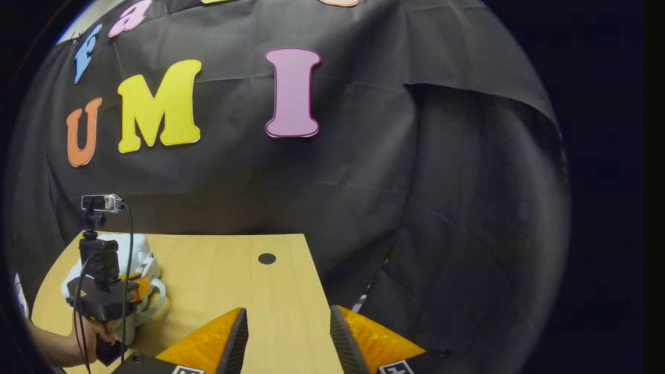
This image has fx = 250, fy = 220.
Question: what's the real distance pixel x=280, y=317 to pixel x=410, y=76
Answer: about 1020 millimetres

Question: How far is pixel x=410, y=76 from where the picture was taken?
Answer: about 850 millimetres

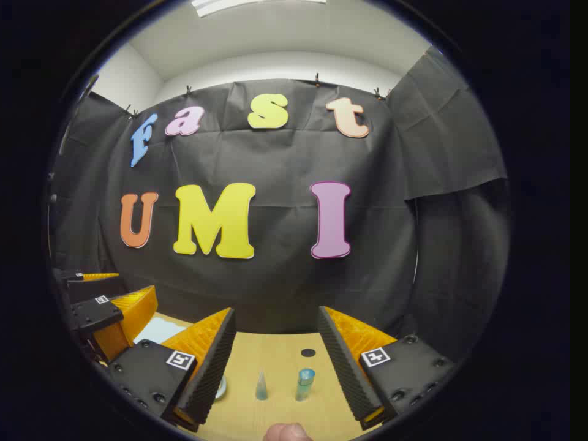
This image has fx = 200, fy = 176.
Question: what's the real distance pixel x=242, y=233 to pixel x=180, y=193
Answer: about 372 millimetres

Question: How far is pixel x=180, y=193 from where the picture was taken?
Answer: about 821 millimetres

